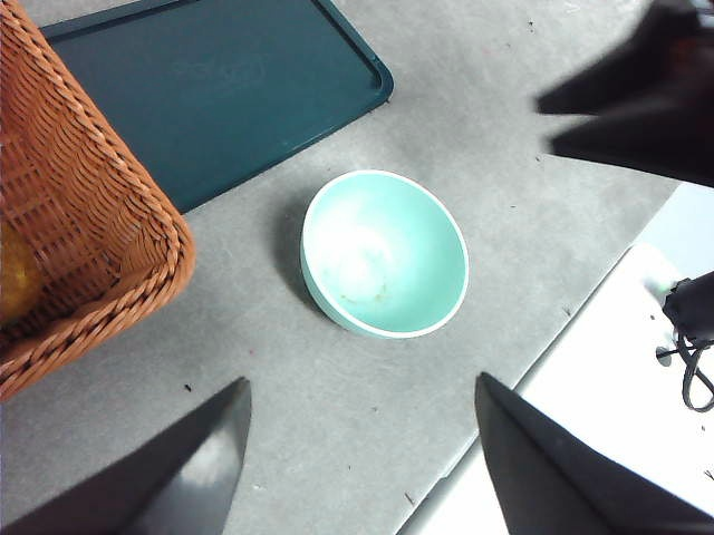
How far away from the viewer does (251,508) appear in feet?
0.973

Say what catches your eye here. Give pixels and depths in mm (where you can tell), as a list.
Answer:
- tray (223, 89): 396 mm
- cable (692, 346)
- bowl (386, 254): 402 mm

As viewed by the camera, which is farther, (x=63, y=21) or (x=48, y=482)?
(x=63, y=21)

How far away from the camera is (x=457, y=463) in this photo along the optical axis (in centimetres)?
35.8

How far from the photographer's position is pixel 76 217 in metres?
0.309

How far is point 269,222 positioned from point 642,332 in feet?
1.156

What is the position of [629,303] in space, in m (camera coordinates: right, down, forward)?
(0.248, 0.034, 0.479)

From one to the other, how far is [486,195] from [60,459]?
377 mm

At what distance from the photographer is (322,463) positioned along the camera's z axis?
0.322m

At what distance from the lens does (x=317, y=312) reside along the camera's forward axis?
14.13 inches

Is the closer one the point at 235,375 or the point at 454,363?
the point at 235,375

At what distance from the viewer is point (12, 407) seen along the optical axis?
0.888 ft

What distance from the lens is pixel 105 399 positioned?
11.38 inches

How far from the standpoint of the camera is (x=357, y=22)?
1.598 feet

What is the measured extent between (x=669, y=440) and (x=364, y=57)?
16.95 inches

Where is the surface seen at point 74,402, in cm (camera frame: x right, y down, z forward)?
(-16.2, 7.5, 28.2)

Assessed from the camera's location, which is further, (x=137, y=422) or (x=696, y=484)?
(x=696, y=484)

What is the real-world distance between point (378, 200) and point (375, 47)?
188 mm
